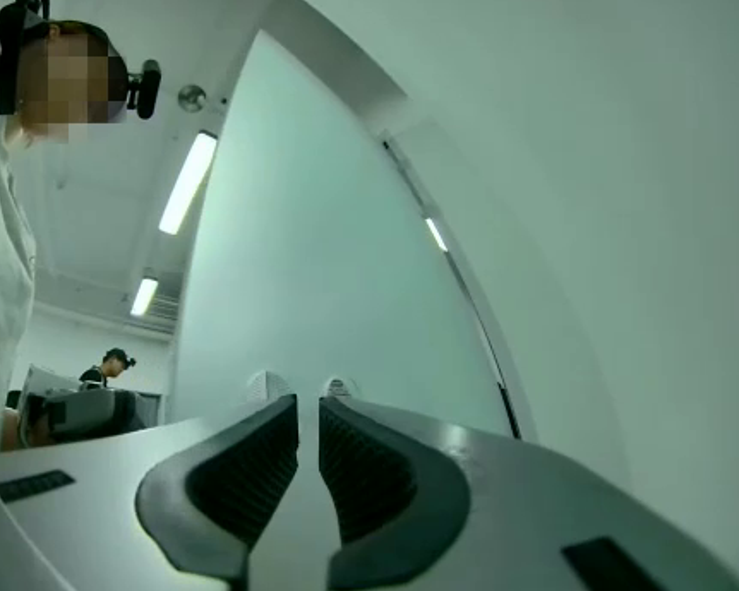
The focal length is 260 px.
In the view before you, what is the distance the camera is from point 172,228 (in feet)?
6.197

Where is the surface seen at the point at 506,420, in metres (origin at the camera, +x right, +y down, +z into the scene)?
(0.394, 0.350, 0.696)

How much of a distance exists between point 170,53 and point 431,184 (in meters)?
2.317

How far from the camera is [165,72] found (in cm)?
124.4

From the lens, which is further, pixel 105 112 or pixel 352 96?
pixel 352 96

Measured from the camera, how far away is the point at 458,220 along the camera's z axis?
915mm

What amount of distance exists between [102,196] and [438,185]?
3598mm

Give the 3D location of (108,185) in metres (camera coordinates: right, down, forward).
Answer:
(-2.929, -1.226, 1.839)

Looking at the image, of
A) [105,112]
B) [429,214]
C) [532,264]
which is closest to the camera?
[105,112]

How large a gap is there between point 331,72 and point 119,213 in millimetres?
3079

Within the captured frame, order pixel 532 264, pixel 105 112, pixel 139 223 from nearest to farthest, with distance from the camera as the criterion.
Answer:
1. pixel 105 112
2. pixel 532 264
3. pixel 139 223

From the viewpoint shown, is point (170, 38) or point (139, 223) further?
point (139, 223)

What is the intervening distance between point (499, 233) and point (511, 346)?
346 millimetres

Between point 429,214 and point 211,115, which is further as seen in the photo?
point 211,115

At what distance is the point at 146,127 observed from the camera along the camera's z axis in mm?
1554

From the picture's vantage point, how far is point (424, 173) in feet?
3.454

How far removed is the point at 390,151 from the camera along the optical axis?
1.226 metres

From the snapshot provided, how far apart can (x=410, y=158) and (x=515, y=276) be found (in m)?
0.718

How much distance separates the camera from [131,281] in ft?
10.722

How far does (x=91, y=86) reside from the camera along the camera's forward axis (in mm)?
160

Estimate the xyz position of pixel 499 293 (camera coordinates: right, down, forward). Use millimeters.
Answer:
(393, 0, 779)

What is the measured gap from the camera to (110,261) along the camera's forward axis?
2.733 m

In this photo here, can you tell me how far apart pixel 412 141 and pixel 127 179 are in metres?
3.032
